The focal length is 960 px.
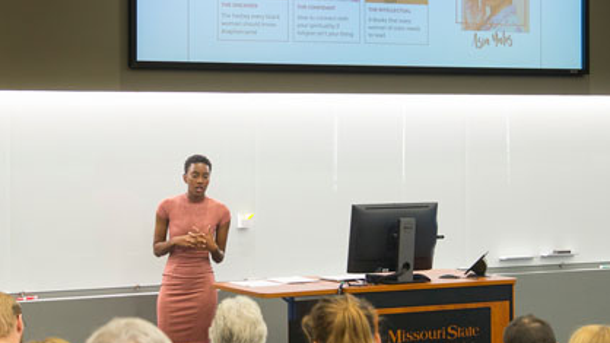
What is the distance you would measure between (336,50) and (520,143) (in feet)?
5.63

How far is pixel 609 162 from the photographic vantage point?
767 centimetres

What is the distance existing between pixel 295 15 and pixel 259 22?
27 centimetres

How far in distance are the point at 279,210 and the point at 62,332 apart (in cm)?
169

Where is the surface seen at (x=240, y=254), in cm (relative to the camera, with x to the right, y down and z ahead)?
(-44, 57, 656)

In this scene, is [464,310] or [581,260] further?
[581,260]

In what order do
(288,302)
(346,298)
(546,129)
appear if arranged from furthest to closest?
(546,129) > (288,302) > (346,298)

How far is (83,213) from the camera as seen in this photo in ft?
20.2

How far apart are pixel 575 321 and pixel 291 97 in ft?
8.97

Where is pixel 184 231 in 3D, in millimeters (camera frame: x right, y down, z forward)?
(-744, 370, 5930)

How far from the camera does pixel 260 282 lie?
5.72 m

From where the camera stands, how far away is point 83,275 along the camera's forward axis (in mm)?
6147

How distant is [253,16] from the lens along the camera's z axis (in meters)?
6.46

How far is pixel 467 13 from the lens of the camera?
23.1ft

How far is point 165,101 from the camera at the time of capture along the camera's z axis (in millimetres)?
6361

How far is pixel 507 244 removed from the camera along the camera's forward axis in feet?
24.1

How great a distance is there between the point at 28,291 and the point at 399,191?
8.90 feet

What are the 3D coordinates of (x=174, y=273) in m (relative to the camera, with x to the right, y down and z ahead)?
(-0.80, 0.62, 5.85)

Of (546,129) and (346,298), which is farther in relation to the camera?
(546,129)

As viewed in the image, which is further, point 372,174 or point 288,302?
point 372,174

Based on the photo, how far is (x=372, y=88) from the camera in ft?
22.2

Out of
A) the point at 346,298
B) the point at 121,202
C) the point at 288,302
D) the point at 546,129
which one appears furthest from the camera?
the point at 546,129

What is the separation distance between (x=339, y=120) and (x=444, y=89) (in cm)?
79
